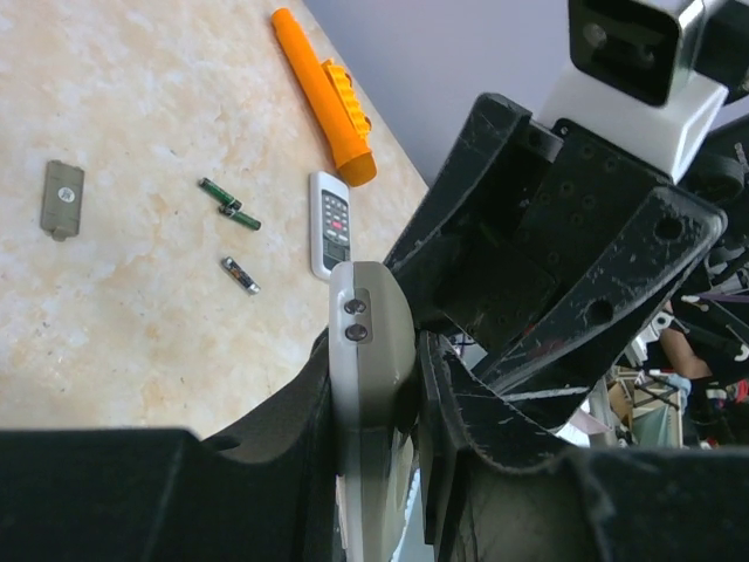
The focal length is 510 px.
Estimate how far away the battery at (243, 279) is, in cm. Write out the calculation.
Real size ≈ 4.3 cm
Opposite edges: (223, 259), (256, 292)
Apparent size = √((256 - 223)² + (292 - 259)²) = 47 px
Depth = focal length · real size / apparent size = 510 · 4.3 / 47 = 46.7 cm
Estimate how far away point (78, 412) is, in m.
0.33
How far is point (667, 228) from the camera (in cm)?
15.8
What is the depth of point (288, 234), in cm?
54.3
